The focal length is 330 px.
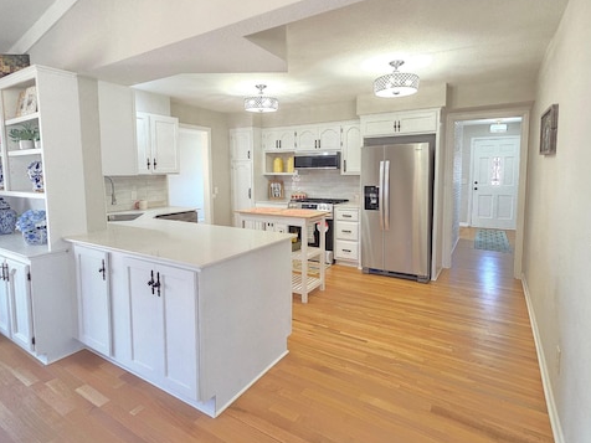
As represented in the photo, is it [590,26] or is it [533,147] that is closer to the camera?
[590,26]

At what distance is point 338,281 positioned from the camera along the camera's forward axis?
417 centimetres

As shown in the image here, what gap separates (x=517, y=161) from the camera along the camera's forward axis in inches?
279

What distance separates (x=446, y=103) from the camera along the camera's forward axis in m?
3.94

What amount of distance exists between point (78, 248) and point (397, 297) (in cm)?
304

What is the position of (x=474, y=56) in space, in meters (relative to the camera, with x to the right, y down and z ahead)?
(1.63, -1.51, 2.90)

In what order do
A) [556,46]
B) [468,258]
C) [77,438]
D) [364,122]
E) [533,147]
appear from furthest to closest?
[468,258]
[364,122]
[533,147]
[556,46]
[77,438]

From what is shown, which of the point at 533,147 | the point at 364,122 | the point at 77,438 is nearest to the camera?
the point at 77,438

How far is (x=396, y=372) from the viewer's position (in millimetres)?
2329

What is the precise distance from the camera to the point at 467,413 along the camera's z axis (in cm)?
195

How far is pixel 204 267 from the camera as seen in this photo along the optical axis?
5.61 ft

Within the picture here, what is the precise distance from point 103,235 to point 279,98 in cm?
306

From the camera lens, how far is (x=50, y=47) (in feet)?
8.14

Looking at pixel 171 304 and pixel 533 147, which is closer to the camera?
pixel 171 304

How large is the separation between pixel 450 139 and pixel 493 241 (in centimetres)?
299

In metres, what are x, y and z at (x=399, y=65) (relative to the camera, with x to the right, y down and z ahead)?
(1.01, -1.53, 3.08)

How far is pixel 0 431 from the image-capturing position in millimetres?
1808

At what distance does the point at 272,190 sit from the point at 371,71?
9.65ft

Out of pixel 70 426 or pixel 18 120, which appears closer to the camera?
pixel 70 426

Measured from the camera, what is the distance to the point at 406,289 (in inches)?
152

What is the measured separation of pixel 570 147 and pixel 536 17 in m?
1.09

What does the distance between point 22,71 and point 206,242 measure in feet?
5.87

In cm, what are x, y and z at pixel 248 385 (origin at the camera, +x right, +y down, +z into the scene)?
(-30, 104, 218)
